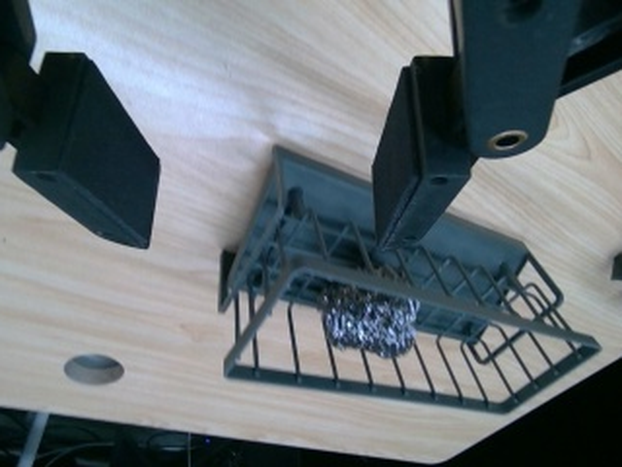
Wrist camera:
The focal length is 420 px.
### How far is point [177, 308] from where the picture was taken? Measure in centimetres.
33.7 cm

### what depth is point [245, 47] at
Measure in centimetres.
21.8 cm

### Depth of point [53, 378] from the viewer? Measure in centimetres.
37.1 cm

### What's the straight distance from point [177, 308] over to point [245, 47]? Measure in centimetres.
21.0 cm

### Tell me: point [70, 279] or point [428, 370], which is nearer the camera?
point [70, 279]

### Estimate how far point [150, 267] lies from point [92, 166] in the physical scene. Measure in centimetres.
24.1 cm

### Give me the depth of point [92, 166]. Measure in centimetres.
7.8 cm

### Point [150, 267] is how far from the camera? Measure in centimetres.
30.4 cm

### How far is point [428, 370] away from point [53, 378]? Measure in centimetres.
37.4 cm

